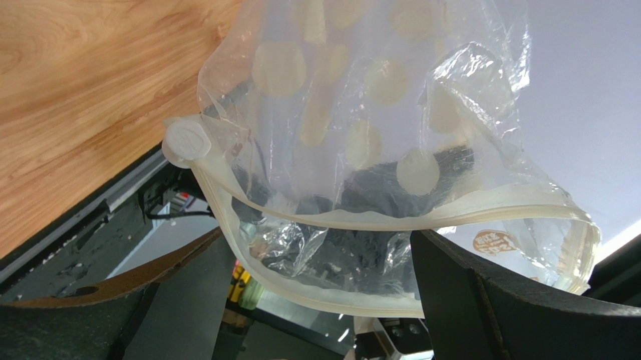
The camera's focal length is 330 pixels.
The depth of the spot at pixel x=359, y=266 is 6 in.
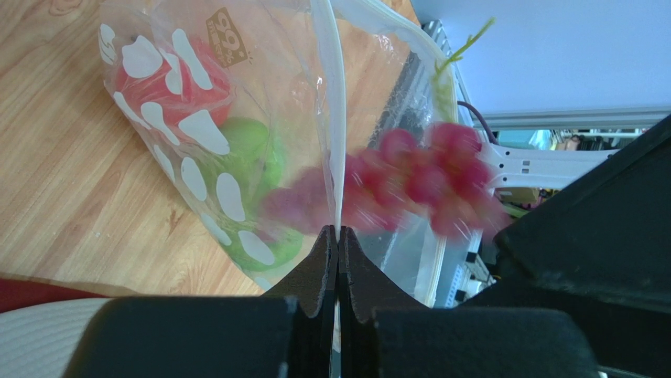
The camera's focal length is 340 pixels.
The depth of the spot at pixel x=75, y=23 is 10 in.
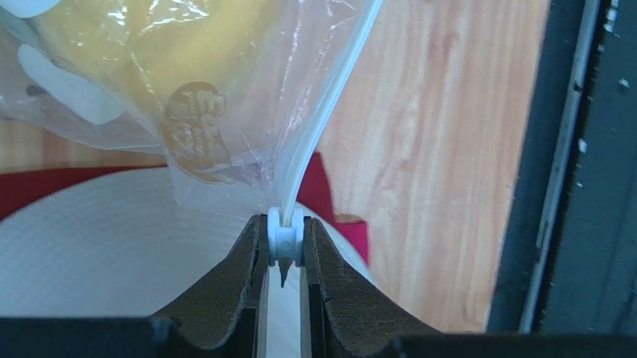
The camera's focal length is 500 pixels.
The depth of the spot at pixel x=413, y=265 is 12 in.
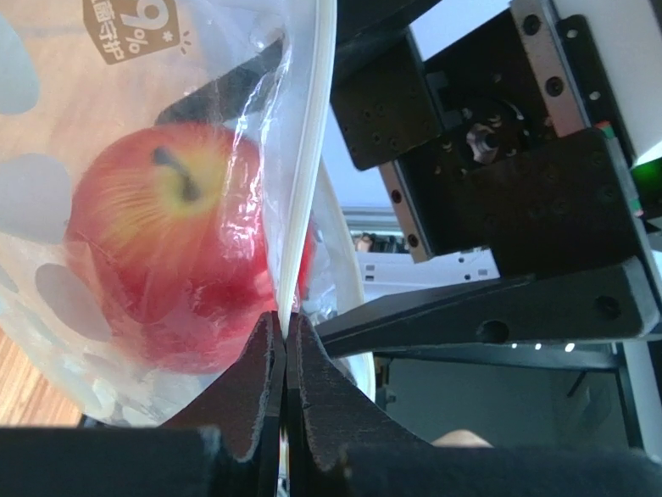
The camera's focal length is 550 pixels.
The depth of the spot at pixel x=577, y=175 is 7 in.
